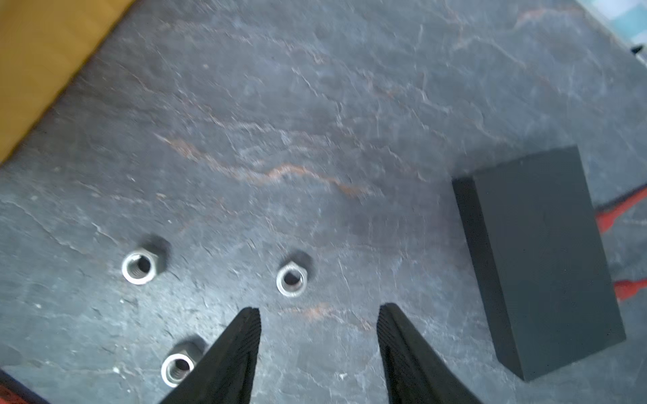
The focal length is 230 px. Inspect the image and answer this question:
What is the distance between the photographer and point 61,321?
0.553ft

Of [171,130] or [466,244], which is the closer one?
[171,130]

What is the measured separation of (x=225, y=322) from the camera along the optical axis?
181 millimetres

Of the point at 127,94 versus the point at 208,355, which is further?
the point at 127,94

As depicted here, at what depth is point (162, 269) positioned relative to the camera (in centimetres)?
17.7

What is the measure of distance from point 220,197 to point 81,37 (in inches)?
5.76

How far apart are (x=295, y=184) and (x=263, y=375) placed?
0.481ft

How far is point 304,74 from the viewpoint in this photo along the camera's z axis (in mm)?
195

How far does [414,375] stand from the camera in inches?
2.50

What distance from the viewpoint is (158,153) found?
18.0 cm

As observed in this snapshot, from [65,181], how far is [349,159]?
0.222 meters

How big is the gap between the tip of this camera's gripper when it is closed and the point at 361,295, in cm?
10.8

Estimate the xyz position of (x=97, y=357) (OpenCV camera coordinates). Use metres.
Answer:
(-0.166, 0.113, 0.170)

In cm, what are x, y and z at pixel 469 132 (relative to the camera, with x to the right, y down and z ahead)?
(13.9, -5.5, 20.9)

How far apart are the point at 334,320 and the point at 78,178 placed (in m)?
0.226

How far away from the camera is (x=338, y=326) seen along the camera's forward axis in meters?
0.190

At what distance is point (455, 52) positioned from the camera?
21.0 cm

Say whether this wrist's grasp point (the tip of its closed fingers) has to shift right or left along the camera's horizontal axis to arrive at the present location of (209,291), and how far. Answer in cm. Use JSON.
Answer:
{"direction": "left", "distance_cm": 8.8}

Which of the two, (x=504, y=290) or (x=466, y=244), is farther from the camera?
(x=466, y=244)

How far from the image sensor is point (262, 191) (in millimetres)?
187

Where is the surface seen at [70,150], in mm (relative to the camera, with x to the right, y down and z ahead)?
(-190, -33, 173)

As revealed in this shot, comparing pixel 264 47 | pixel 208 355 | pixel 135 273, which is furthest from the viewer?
pixel 264 47

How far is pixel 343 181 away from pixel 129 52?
0.650 ft

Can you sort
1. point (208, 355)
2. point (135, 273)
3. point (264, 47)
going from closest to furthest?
point (208, 355), point (135, 273), point (264, 47)

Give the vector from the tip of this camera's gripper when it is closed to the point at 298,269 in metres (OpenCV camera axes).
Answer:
(-0.017, 0.003, 0.085)

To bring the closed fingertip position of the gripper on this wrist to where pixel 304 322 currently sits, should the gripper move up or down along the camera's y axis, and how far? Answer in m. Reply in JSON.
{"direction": "down", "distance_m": 0.046}

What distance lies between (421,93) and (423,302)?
17.4 cm
